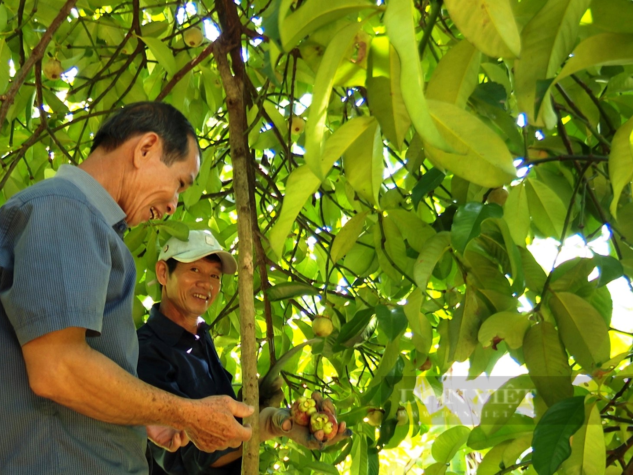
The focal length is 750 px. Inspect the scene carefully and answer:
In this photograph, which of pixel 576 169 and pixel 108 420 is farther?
pixel 576 169

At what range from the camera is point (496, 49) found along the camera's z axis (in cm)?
67

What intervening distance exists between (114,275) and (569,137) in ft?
3.05

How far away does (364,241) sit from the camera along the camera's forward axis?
1.76 metres

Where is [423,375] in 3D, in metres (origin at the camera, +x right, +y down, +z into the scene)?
(0.28, 0.37, 2.03)

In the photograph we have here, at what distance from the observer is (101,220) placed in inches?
45.4

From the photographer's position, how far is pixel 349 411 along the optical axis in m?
1.83

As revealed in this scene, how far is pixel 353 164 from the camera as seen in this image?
0.92 m

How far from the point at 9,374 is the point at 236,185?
0.51 meters

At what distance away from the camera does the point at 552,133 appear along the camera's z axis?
144 cm

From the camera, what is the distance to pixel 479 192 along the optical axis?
1.30 metres

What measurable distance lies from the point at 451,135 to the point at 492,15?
6.7 inches

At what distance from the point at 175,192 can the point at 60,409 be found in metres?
0.51

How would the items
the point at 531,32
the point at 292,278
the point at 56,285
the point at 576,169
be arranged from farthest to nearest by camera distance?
the point at 292,278, the point at 576,169, the point at 56,285, the point at 531,32

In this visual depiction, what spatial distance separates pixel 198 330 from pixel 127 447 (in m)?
0.91

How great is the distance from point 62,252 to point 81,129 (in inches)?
40.1

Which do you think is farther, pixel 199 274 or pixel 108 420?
pixel 199 274

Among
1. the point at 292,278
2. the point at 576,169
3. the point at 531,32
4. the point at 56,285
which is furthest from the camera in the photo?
the point at 292,278

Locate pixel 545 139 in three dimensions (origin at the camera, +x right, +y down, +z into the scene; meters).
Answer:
(0.42, -0.18, 1.41)

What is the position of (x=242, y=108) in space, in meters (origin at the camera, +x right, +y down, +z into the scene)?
(-0.15, -0.26, 1.51)

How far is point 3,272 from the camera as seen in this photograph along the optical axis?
1102 mm

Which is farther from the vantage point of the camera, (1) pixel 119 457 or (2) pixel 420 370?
(2) pixel 420 370

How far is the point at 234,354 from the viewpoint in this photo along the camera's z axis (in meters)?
3.40
